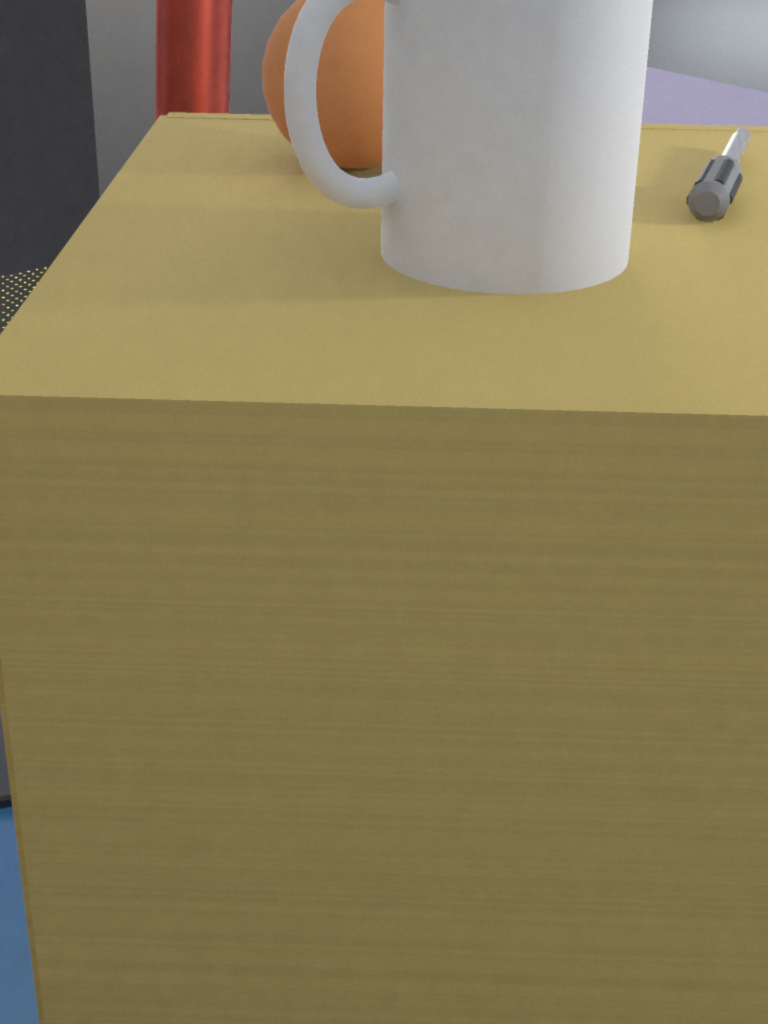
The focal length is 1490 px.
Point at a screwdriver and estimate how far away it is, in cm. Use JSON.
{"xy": [719, 180], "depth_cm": 54.9}
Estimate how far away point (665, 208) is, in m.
0.57
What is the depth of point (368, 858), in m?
0.47
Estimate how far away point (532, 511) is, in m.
0.41
